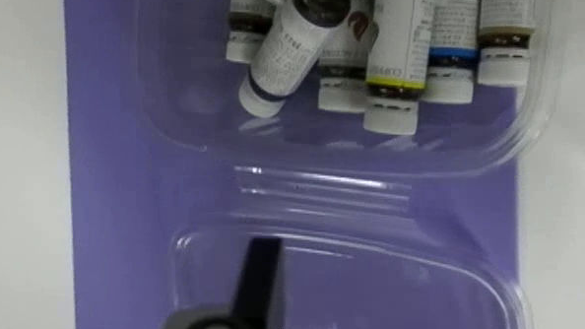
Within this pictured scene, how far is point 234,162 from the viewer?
0.38m

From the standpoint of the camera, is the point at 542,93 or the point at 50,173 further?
the point at 50,173

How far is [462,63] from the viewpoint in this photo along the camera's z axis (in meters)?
0.29

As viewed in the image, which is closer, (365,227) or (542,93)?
(542,93)

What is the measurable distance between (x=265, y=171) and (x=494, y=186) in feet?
0.39

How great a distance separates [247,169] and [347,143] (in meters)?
0.06

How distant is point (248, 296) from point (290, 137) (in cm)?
23.1

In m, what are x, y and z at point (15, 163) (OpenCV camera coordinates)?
(-0.172, -0.001, 0.466)

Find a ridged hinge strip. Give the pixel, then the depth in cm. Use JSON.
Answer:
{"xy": [327, 188], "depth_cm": 35.0}

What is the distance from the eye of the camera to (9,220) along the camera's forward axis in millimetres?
471

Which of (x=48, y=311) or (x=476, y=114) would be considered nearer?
(x=476, y=114)

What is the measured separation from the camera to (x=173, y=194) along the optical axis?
400 millimetres

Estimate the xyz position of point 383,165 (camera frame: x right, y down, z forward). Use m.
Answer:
(0.043, 0.001, 0.333)

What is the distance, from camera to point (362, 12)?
316mm

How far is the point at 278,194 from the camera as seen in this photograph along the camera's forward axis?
14.36 inches

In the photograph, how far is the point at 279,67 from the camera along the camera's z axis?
0.32 m

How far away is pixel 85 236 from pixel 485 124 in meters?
0.25

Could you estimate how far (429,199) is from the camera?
323 mm

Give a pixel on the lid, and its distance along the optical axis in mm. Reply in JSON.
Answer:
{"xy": [421, 312], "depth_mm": 327}
